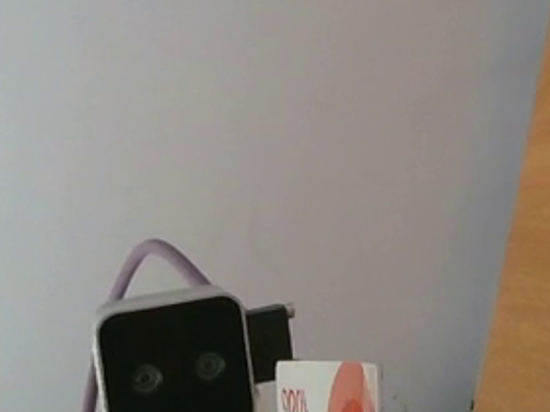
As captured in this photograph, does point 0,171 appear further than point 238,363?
Yes

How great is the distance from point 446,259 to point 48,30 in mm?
415

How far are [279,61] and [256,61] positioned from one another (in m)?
0.022

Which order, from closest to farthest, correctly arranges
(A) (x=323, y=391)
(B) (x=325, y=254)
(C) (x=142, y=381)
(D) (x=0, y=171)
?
1. (A) (x=323, y=391)
2. (C) (x=142, y=381)
3. (D) (x=0, y=171)
4. (B) (x=325, y=254)

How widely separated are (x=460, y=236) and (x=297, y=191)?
0.549 ft

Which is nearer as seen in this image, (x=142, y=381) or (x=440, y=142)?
(x=142, y=381)

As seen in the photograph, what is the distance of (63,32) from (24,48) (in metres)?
0.034

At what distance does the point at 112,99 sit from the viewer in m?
0.690

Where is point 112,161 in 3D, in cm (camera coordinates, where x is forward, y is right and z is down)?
(69.1, -13.8, -3.9)

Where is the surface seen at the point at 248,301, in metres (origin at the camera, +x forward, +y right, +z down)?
(0.710, -0.022, 0.086)

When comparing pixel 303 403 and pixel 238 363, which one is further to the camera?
pixel 238 363

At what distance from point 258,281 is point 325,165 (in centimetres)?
12.3

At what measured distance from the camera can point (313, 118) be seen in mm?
718

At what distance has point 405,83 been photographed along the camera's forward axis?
731mm

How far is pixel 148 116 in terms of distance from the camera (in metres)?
0.695

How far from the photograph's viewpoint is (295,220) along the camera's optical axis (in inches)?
28.27

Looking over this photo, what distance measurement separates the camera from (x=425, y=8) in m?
0.734

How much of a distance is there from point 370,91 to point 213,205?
181mm

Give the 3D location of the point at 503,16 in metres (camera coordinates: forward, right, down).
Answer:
(0.746, 0.228, -0.189)

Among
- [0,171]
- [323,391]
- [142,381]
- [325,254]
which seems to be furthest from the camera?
[325,254]

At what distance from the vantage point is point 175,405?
8.92 inches

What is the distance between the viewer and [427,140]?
28.92 inches

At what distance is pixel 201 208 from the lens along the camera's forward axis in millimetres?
704
